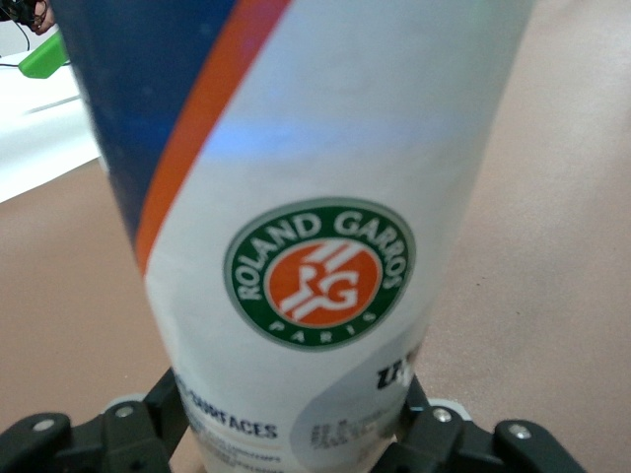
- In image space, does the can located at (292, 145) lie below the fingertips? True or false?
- false
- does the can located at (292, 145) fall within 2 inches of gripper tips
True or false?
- false
